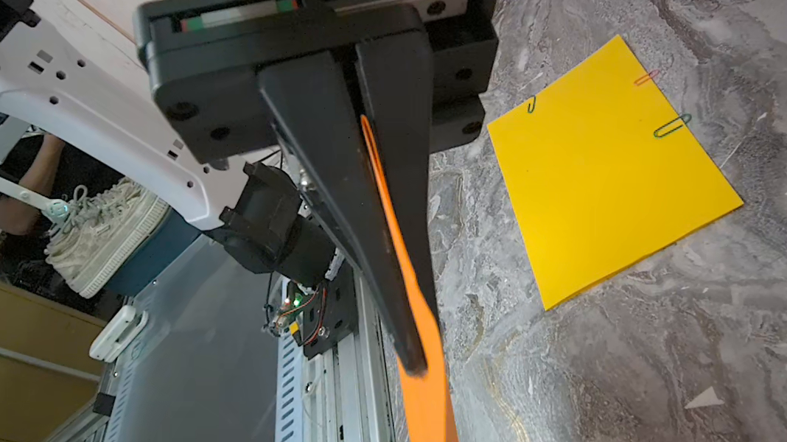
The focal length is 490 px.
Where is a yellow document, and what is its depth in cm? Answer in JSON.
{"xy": [613, 180], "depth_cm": 39.2}
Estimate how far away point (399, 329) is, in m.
0.119
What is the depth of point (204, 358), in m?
0.655
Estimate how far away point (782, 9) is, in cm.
37.3
